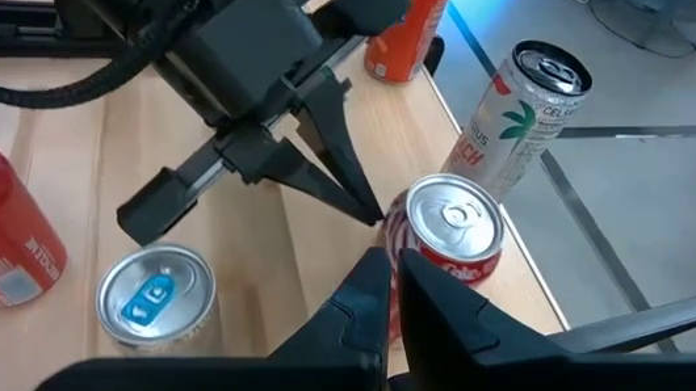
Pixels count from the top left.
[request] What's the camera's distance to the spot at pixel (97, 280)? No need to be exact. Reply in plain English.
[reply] The spot at pixel (97, 280) sits 331 millimetres from the camera.
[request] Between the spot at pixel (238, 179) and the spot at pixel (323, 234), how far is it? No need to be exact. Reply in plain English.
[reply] The spot at pixel (323, 234) and the spot at pixel (238, 179) sit about 121 millimetres from each other.
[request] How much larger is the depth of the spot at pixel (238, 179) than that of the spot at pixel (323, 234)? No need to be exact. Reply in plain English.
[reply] The distance from the camera to the spot at pixel (238, 179) minus the distance to the spot at pixel (323, 234) comes out to 71 millimetres.
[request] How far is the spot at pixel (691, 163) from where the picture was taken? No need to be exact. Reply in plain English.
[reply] The spot at pixel (691, 163) appears at a camera distance of 1968 millimetres.
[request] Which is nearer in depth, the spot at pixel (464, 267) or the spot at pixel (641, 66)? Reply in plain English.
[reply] Between the spot at pixel (641, 66) and the spot at pixel (464, 267), the nearer to the camera turns out to be the spot at pixel (464, 267).
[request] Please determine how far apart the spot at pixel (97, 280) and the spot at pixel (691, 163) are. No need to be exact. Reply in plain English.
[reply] The segment joining the spot at pixel (97, 280) and the spot at pixel (691, 163) has a length of 2467 millimetres.
